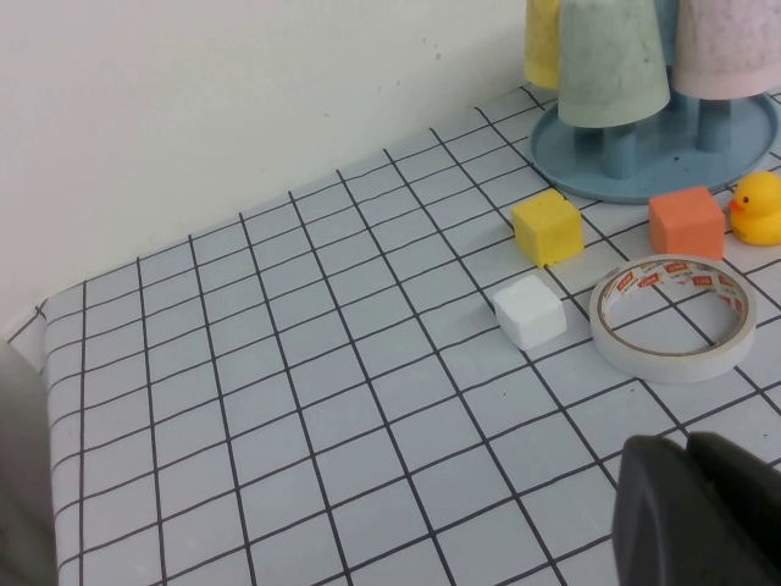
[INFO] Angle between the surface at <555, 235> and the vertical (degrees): 0 deg
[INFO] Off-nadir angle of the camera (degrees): 50 deg
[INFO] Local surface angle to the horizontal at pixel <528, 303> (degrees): 3 deg
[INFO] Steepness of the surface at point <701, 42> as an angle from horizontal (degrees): 87 deg
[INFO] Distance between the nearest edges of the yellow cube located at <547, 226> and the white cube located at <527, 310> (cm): 3.9 cm
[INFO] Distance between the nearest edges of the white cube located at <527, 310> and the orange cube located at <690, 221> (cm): 7.9 cm
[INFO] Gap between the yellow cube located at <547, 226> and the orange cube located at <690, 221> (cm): 4.4 cm
